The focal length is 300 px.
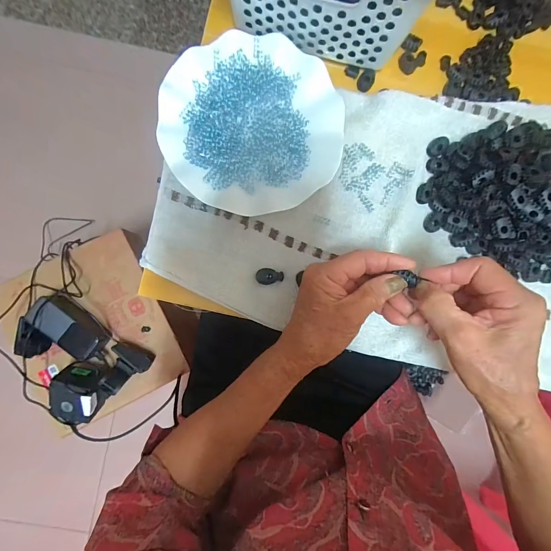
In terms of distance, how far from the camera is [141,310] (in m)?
0.575

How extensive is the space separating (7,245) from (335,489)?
1.312 meters

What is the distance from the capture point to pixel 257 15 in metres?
0.297

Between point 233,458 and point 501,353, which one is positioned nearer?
point 501,353

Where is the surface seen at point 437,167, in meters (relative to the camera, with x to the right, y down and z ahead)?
(0.176, -0.118, 0.324)

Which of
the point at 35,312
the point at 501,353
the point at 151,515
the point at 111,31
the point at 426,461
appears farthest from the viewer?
the point at 111,31

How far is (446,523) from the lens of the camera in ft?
1.055

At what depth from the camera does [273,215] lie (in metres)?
0.319

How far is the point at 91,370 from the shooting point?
0.531m

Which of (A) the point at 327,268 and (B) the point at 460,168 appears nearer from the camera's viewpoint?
(A) the point at 327,268

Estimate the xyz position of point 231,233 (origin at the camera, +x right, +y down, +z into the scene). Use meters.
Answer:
(-0.047, -0.045, 0.315)

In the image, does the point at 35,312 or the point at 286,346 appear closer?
the point at 286,346

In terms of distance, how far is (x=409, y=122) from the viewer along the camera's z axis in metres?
0.322

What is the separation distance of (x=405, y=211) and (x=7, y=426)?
1722 millimetres

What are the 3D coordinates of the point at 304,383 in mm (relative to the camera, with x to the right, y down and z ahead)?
(41, 156, 428)

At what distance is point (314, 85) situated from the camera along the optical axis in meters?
0.311

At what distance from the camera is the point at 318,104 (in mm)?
312

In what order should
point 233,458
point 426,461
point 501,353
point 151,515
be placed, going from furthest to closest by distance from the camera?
point 426,461 > point 233,458 > point 151,515 > point 501,353

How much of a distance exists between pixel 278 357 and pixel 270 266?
0.325 feet

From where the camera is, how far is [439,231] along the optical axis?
33.0cm

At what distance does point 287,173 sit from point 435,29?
0.800ft

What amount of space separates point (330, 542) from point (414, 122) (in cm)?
40.5

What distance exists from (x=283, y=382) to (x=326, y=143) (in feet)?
0.789
